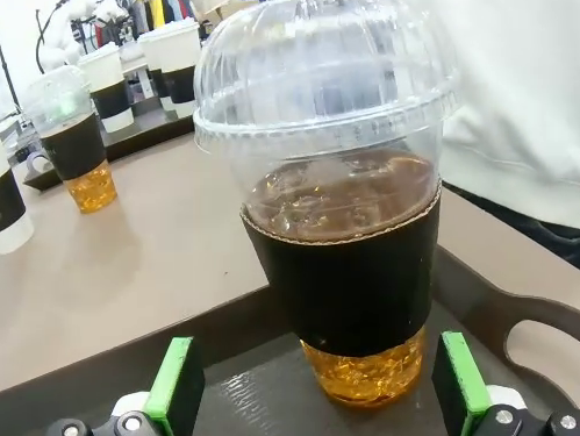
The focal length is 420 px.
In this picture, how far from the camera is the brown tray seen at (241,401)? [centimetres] 21.4 centimetres
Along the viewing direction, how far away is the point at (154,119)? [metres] 0.797 metres
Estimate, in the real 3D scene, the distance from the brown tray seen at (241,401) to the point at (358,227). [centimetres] 13.9 centimetres
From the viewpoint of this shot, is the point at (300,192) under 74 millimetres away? No
